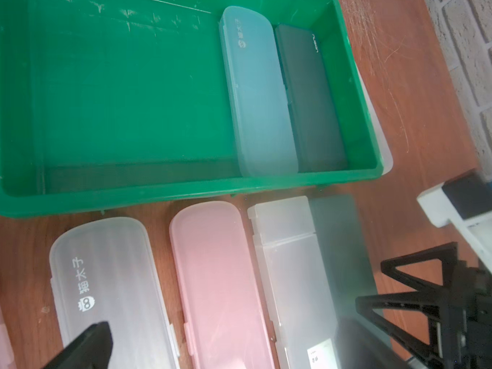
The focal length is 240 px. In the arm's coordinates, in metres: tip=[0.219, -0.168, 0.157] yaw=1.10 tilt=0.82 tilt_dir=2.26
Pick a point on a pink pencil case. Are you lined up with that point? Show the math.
Pink pencil case: pixel (230, 351)
Spot straight below the gripper: (163, 291)
Gap right in the picture ≈ 0.060 m
Gap up in the picture ≈ -0.050 m
Picture right, in the arm's axes = (cos(yaw), sin(yaw)) = (cos(1.10), sin(1.10)) = (0.454, 0.891)
Picture up, in the arm's axes = (-sin(yaw), cos(yaw)) = (-0.891, 0.454)
Move = gap right * picture right + gap up * picture up = 0.060 * (0.454, 0.891) + (-0.050) * (-0.891, 0.454) = (0.072, 0.031) m
Goal = tip + move = (0.219, -0.168) + (0.072, 0.031) = (0.291, -0.137) m
Distance to move = sqrt(0.072^2 + 0.031^2) = 0.078 m
Lined up (within 0.02 m)? 0.078 >= 0.02, so no
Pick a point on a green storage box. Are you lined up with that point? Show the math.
Green storage box: pixel (106, 128)
Spot straight below the gripper: (163, 291)
Gap right in the picture ≈ -0.063 m
Gap up in the picture ≈ 0.139 m
Picture right, in the arm's axes = (cos(yaw), sin(yaw)) = (cos(1.10), sin(1.10)) = (0.454, 0.891)
Picture up, in the arm's axes = (-sin(yaw), cos(yaw)) = (-0.891, 0.454)
Move = gap right * picture right + gap up * picture up = -0.063 * (0.454, 0.891) + 0.139 * (-0.891, 0.454) = (-0.152, 0.007) m
Goal = tip + move = (0.219, -0.168) + (-0.152, 0.007) = (0.067, -0.161) m
Distance to move = sqrt((-0.152)^2 + 0.007^2) = 0.152 m
Lined up (within 0.02 m)? 0.152 >= 0.02, so no
